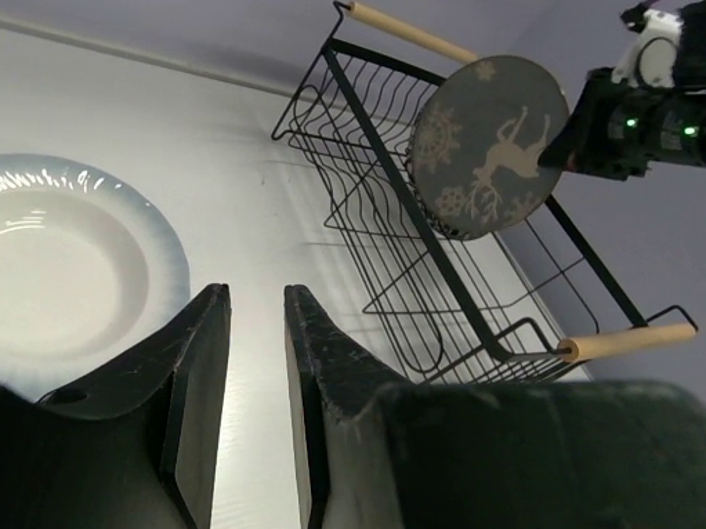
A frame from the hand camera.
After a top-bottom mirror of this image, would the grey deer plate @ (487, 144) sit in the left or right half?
Right.
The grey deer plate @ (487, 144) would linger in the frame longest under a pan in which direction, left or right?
Right.
